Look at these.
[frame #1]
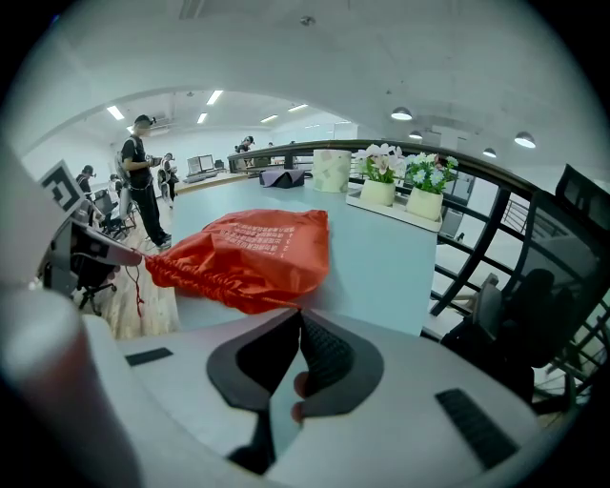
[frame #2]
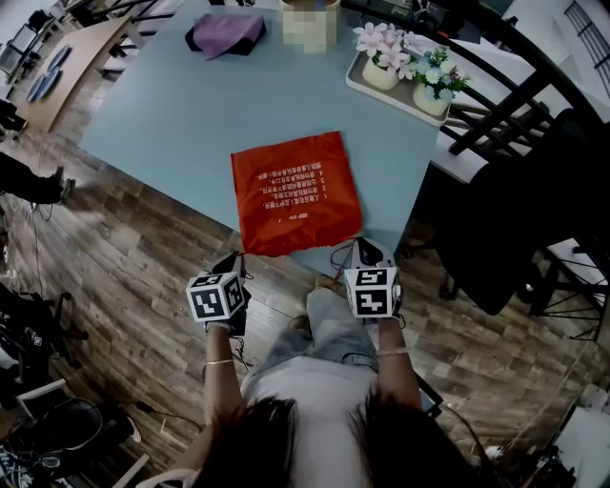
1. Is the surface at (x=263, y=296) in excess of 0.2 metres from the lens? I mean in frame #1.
No
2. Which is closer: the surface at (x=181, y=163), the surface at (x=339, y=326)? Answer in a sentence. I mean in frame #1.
In the comparison between the surface at (x=181, y=163) and the surface at (x=339, y=326), the closer to the camera is the surface at (x=339, y=326).
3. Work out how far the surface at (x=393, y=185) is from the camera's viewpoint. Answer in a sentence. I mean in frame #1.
The z-distance from the camera to the surface at (x=393, y=185) is 0.405 metres.
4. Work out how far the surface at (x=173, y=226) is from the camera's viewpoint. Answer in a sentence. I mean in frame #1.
Looking through the camera, the surface at (x=173, y=226) is about 0.350 metres away.
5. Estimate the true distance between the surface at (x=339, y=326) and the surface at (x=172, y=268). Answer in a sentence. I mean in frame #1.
Taking depth into account, the surface at (x=339, y=326) and the surface at (x=172, y=268) are 0.218 metres apart.
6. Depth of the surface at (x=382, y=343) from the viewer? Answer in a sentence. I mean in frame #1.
Judging by eye, the surface at (x=382, y=343) is 0.058 metres from the camera.
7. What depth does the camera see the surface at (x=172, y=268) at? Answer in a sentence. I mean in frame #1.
The surface at (x=172, y=268) appears at a camera distance of 0.156 metres.
